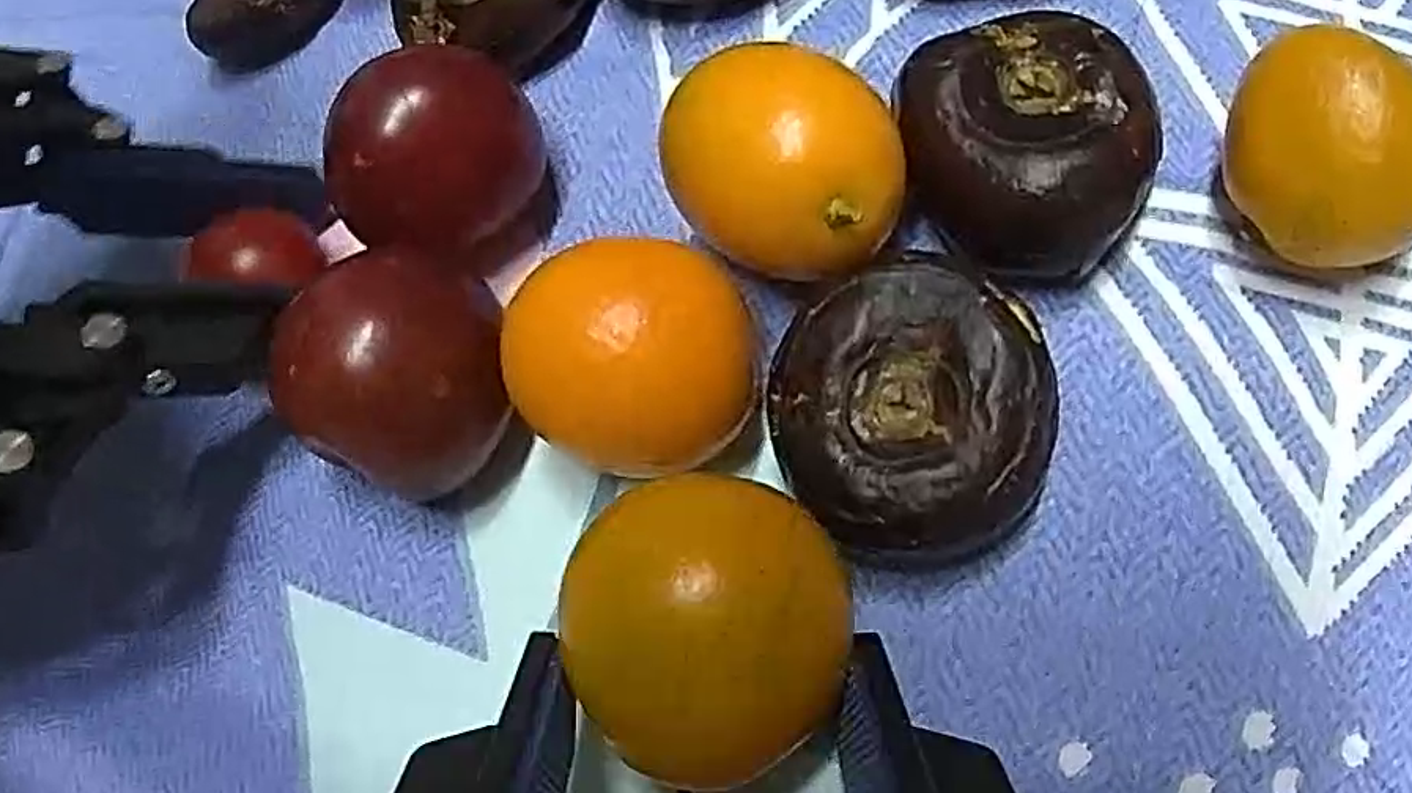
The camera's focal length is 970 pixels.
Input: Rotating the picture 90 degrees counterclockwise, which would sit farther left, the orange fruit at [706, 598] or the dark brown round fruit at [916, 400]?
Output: The dark brown round fruit.
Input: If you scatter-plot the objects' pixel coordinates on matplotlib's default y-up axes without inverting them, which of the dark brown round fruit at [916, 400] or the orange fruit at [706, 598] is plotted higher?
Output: The orange fruit.
